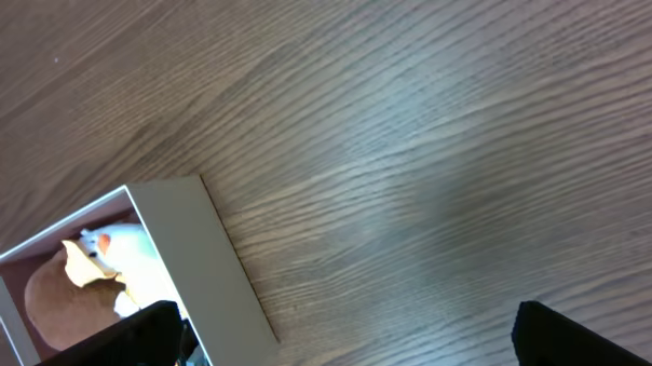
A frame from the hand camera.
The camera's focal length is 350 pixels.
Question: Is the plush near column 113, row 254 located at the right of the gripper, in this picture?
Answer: Nope

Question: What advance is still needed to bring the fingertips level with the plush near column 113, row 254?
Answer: The plush near column 113, row 254 is 187mm ahead.

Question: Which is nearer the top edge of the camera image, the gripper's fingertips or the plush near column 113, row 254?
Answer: The plush near column 113, row 254 is closer to the top edge than the gripper's fingertips.

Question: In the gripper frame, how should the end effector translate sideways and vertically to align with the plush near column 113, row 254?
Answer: You'd move 206mm to the left and 108mm down.

